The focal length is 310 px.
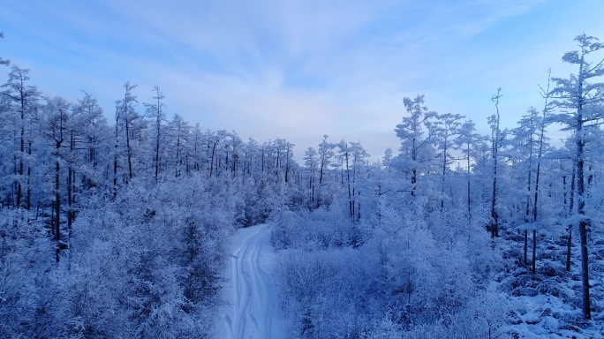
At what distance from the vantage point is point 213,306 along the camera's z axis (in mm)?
18219

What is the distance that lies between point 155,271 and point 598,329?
69.4 ft

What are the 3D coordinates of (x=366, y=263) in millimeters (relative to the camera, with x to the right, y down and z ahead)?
(4234, 6135, 20125)

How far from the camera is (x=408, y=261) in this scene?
15.7 m

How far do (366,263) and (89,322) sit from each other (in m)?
15.1

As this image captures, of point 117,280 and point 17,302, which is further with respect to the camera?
point 117,280

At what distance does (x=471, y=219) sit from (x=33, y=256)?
1080 inches

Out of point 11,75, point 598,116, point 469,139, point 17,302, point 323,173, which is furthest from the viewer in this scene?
point 323,173

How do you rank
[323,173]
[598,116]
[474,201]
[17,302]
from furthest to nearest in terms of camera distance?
[323,173]
[474,201]
[598,116]
[17,302]

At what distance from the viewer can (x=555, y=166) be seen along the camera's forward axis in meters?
38.6

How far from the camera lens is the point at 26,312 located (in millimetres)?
8906

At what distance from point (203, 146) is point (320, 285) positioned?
2258 inches

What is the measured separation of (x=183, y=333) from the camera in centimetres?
1395

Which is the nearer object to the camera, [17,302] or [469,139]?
[17,302]

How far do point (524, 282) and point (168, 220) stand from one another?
24.6 m

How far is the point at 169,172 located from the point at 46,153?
12.6m

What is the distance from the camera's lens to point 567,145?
36.4 m

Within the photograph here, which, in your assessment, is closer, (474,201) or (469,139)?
(469,139)

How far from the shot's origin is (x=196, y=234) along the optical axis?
66.7 feet

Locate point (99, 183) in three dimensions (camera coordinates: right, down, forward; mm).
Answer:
(-27363, 1848, 41656)

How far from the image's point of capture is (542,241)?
34688 mm

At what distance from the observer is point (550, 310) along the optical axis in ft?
55.4

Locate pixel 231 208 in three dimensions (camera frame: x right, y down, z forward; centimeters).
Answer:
(-839, 470, 3688)
